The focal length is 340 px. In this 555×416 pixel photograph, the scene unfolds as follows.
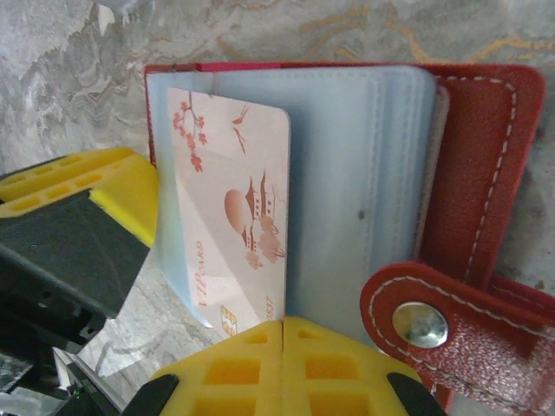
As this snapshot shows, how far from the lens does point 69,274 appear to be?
0.418 ft

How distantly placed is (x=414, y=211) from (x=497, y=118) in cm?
2.4

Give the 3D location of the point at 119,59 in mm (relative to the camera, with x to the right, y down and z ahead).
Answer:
(-87, -82, 184)

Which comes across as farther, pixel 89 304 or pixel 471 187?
pixel 89 304

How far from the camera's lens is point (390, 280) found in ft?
0.229

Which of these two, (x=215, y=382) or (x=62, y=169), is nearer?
(x=215, y=382)

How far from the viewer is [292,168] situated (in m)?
0.090

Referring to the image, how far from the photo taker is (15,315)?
12.4 cm

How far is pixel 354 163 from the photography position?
77 mm

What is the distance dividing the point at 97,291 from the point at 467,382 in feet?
0.428

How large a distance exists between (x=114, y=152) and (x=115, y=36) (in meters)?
0.067

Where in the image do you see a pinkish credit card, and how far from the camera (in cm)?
(230,234), 10.9 cm

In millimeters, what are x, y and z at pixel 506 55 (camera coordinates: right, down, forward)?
(45, -30, 65)

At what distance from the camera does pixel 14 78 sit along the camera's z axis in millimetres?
375

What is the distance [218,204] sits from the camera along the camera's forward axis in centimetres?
11.1

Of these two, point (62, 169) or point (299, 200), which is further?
point (62, 169)

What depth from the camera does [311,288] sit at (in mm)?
94

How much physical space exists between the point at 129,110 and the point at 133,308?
0.474 feet
